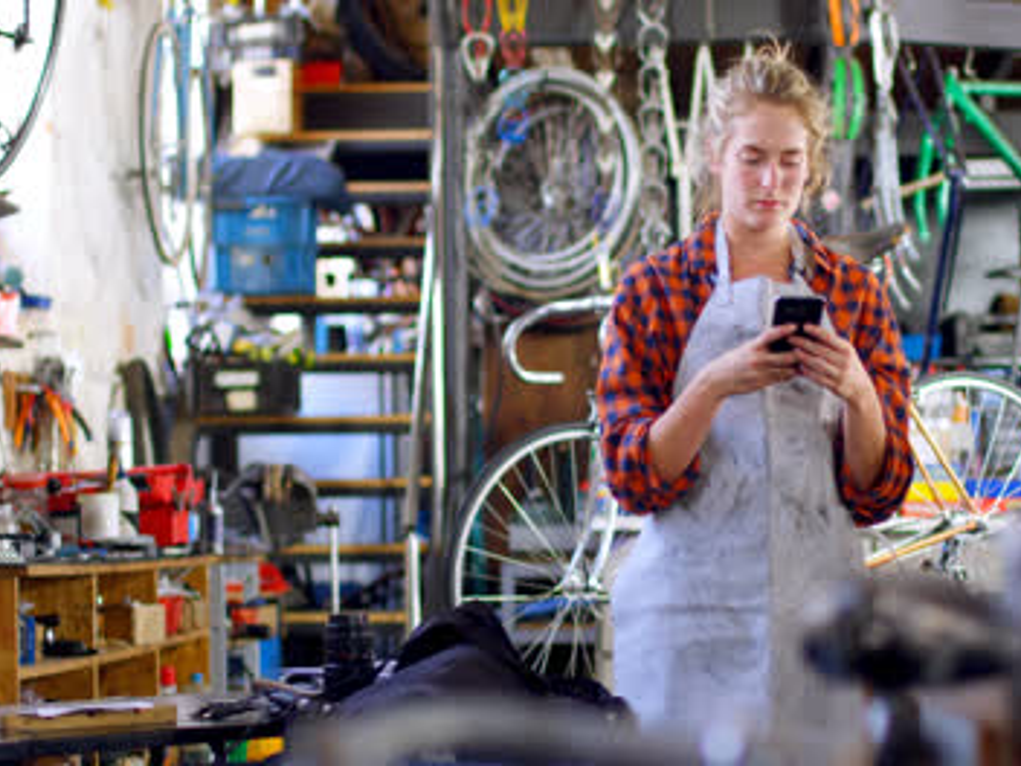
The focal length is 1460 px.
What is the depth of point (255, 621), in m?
5.535
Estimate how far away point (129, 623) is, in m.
4.191
